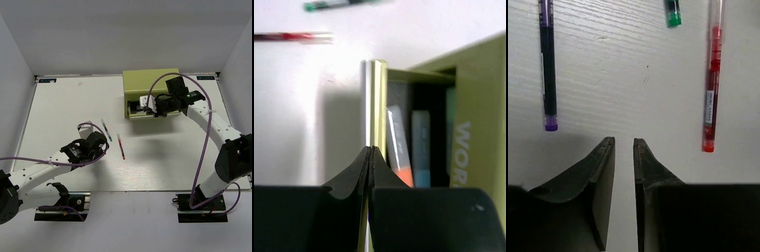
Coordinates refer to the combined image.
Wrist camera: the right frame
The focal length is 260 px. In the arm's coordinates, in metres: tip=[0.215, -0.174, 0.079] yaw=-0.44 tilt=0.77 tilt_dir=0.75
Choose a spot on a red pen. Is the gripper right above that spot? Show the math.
Red pen: at (712, 78)
Going straight down, the gripper lands at: (598, 120)
Offset right in the picture ≈ 0.100 m
Offset up in the picture ≈ 0.033 m
Picture right, in the arm's axes = (cos(yaw), sin(yaw)) = (cos(-0.44), sin(-0.44)) = (0.905, -0.426)
Picture up, in the arm's axes = (-sin(yaw), cos(yaw)) = (0.426, 0.905)
Move = offset right × picture right + offset up × picture up = 0.100 × (0.905, -0.426) + 0.033 × (0.426, 0.905) = (0.105, -0.013) m
Target = tip + move = (0.215, -0.174) + (0.105, -0.013) = (0.320, -0.187) m
Length of the move = √(0.105² + (-0.013)²) = 0.106 m
Lined up (within 0.02 m)? 0.106 ≥ 0.02, so no
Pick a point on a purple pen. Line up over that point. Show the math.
Purple pen: at (546, 53)
Going straight down, the gripper lands at: (598, 120)
Offset right in the picture ≈ -0.039 m
Offset up in the picture ≈ 0.054 m
Picture right, in the arm's axes = (cos(yaw), sin(yaw)) = (cos(-0.44), sin(-0.44)) = (0.905, -0.426)
Picture up, in the arm's axes = (-sin(yaw), cos(yaw)) = (0.426, 0.905)
Move = offset right × picture right + offset up × picture up = -0.039 × (0.905, -0.426) + 0.054 × (0.426, 0.905) = (-0.012, 0.065) m
Target = tip + move = (0.215, -0.174) + (-0.012, 0.065) = (0.203, -0.109) m
Length of the move = √((-0.012)² + 0.065²) = 0.066 m
Already lined up (within 0.02 m)? 0.066 ≥ 0.02, so no
